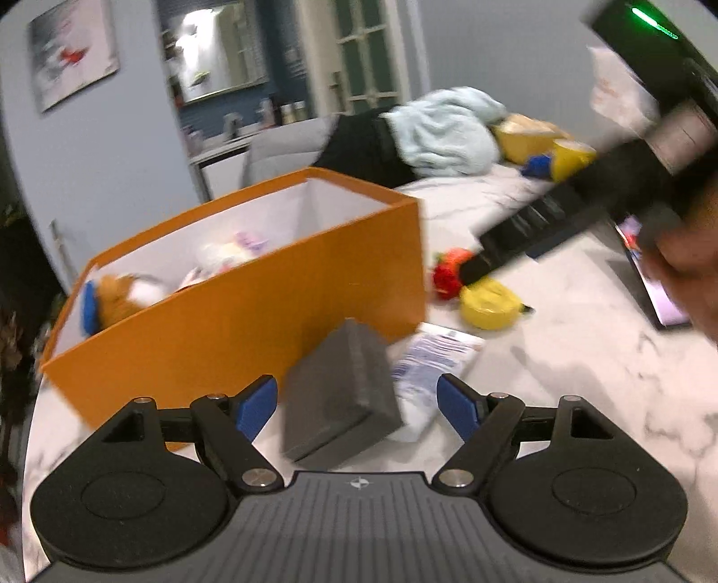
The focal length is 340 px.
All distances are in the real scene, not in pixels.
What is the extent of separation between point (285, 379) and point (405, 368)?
0.288ft

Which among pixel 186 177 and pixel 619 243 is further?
pixel 186 177

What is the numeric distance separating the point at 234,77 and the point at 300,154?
66.98 inches

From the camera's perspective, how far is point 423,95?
3.619 ft

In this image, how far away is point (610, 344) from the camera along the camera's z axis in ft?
0.769

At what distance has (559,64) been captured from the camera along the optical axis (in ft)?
2.007

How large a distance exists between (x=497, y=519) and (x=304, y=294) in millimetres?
187

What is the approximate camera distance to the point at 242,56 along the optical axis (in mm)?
1820

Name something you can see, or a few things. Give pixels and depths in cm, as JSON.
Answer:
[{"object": "white-blue packet", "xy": [431, 359], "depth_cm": 24.1}, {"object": "orange box", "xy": [251, 314], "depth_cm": 20.5}, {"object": "grey block", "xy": [341, 395], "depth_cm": 16.8}, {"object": "tape measure", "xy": [489, 307], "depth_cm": 27.3}]

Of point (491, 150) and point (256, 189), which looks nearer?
point (256, 189)

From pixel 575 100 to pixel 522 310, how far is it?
775 mm

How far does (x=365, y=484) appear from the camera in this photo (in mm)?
59

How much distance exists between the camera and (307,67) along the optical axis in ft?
5.163

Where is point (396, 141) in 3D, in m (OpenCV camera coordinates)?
(0.083, -0.362, 0.699)

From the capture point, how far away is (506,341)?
26.5 centimetres

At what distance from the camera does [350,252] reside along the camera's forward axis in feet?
0.730

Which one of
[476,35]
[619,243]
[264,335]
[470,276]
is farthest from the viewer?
[476,35]

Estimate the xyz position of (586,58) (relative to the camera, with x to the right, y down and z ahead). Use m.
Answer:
(0.581, -0.618, 0.535)
